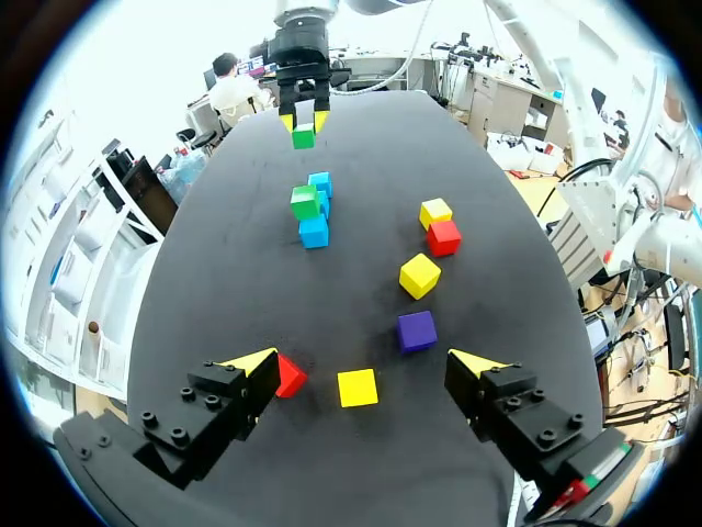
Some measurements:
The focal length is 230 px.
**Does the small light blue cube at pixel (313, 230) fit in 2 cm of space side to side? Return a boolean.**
false

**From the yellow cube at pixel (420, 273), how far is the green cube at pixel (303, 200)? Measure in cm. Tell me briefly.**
My estimate is 15 cm.

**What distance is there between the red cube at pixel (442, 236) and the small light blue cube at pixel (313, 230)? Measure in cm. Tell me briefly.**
It's about 15 cm.

